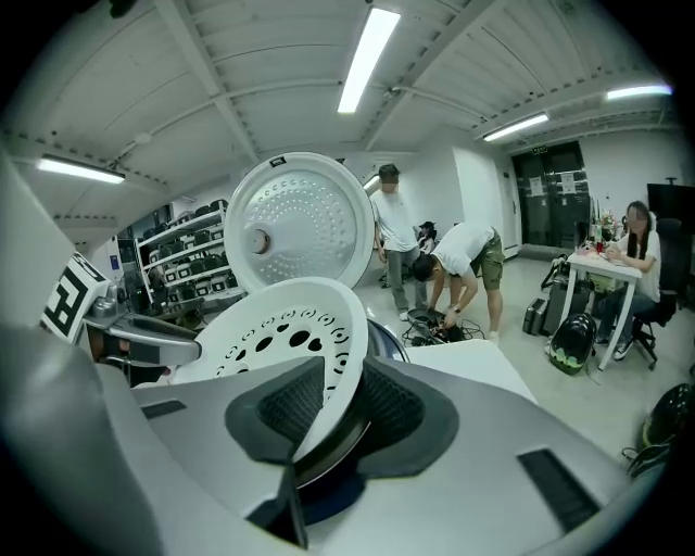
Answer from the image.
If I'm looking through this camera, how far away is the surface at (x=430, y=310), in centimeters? That's 167.6cm.
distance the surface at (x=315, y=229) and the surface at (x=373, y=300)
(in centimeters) About 236.2cm.
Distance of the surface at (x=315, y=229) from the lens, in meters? Around 0.260m.
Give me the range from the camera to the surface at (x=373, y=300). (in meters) It's 2.521m away.
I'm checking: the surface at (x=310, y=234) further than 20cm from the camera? Yes
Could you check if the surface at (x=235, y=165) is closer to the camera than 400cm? Yes
